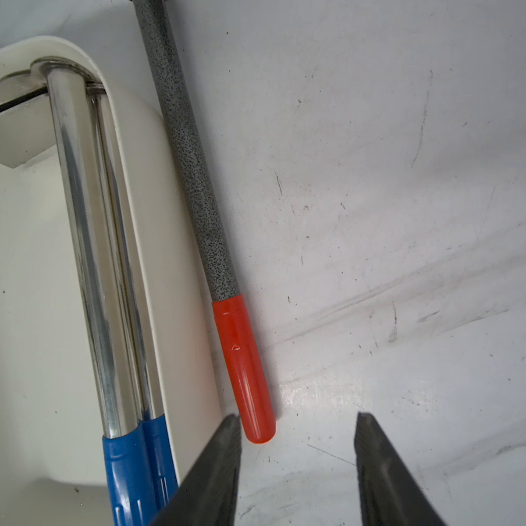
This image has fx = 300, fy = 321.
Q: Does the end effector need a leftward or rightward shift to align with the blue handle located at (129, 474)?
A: left
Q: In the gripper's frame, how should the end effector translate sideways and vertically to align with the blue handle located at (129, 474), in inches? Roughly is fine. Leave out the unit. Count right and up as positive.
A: -5, -5
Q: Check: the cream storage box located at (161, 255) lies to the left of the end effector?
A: Yes
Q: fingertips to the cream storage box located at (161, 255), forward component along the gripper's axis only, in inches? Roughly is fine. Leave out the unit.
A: 4
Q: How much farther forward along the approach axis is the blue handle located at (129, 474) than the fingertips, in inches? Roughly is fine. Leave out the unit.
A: 2
